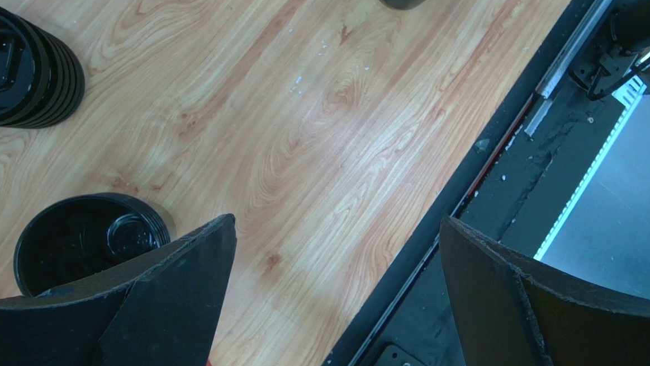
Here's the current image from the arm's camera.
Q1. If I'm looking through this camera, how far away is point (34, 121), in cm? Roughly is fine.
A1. 31 centimeters

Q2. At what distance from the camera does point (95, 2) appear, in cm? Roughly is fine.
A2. 36 centimeters

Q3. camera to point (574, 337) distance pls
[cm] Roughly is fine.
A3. 6 centimeters

